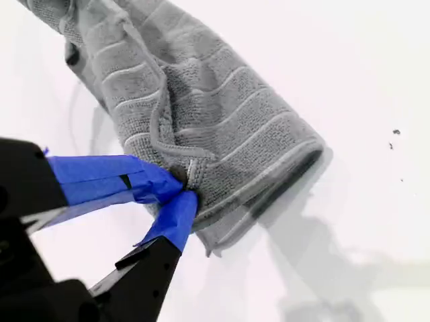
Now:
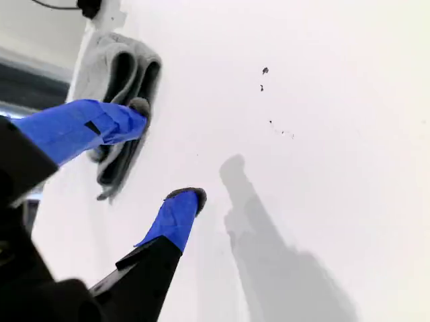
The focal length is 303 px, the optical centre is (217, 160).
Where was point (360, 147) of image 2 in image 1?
out of view
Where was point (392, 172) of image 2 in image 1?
out of view
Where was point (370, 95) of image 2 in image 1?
out of view
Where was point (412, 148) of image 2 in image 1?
out of view
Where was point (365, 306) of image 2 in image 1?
out of view
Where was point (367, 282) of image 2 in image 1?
out of view
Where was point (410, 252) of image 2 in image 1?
out of view
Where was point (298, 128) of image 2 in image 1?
out of view
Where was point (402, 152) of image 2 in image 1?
out of view
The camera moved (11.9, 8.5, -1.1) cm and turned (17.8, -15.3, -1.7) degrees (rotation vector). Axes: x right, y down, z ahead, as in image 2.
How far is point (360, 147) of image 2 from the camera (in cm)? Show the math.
Same point in image 1: out of view, so can't triangulate
Estimated depth ≈ 9.8 cm
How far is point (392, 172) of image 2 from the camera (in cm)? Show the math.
Same point in image 1: out of view, so can't triangulate
Estimated depth ≈ 8.9 cm
